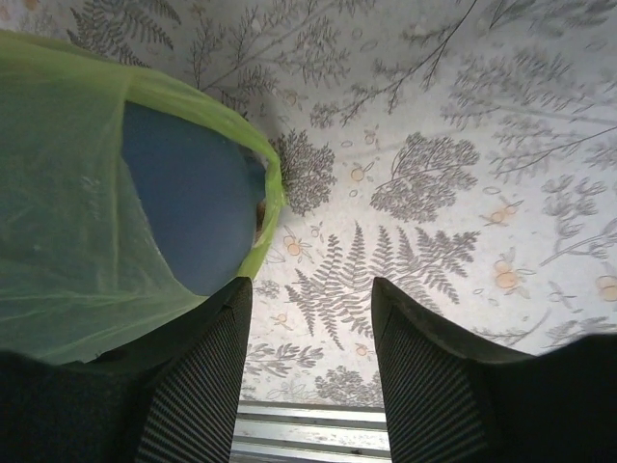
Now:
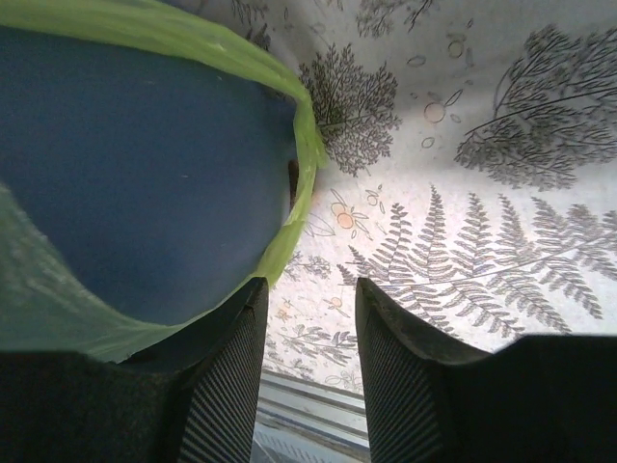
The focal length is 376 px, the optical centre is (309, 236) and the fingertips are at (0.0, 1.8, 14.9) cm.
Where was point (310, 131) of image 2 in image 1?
[277, 182]
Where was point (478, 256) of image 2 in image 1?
[386, 268]
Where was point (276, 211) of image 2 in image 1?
[248, 237]
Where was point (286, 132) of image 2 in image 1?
[257, 184]
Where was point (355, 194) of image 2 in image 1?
[302, 229]
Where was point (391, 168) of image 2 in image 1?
[329, 210]
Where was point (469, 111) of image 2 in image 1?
[378, 175]
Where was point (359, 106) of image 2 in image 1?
[308, 169]
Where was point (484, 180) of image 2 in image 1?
[387, 217]
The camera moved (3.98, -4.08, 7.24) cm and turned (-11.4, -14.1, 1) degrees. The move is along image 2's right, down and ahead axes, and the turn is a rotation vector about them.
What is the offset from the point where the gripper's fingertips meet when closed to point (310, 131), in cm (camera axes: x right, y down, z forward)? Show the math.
In image 1: (277, 182)
Lens distortion: small
Without the rotation = (277, 182) rotated by (11.4, 14.1, -1) degrees = (370, 101)
Parallax in x = 370 − 310 = 60 px
Pixels from centre = 370 − 309 = 61 px
Depth = (focal length × move right − pixels from centre × move ahead) ÷ parallax = (376 × 3.98 − 61 × 7.24) ÷ 60 = (1496.48 − 441.64) ÷ 60 = 1054.84 ÷ 60 = 17.6 cm
Right of the camera = (x − centre x) × depth ÷ focal length = (310 − 309) × 17.6 ÷ 376 = 0.0 cm
Down from the camera = (y − centre y) × depth ÷ focal length = (131 − 236) × 17.6 ÷ 376 = -4.9 cm
Offset = (right, down, depth) − fingertips = (0.0, -4.9, 17.6) − (0.0, 1.8, 14.9) = (0.0, -6.7, 2.7) cm
Would closing now pinch that exact spot? no
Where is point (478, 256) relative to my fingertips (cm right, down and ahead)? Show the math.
In image 1: (386, 268)
Lens distortion: small
Without the rotation = (386, 268) rotated by (11.4, 14.1, -1) degrees = (490, 190)
Parallax in y = 190 − 256 = -66 px
Pixels from centre = 190 − 236 = -46 px
Depth = (focal length × move down − pixels from centre × move ahead) ÷ parallax = (376 × (-4.08) − (-46) × 7.24) ÷ (-66) = (-1534.08 − (-333.04)) ÷ (-66) = -1201.04 ÷ (-66) = 18.2 cm
Right of the camera = (x − centre x) × depth ÷ focal length = (478 − 309) × 18.2 ÷ 376 = 8.2 cm
Down from the camera = (y − centre y) × depth ÷ focal length = (256 − 236) × 18.2 ÷ 376 = 1.0 cm
Offset = (right, down, depth) − fingertips = (8.2, 1.0, 18.2) − (0.0, 1.8, 14.9) = (8.2, -0.8, 3.3) cm
Would closing now pinch that exact spot? no
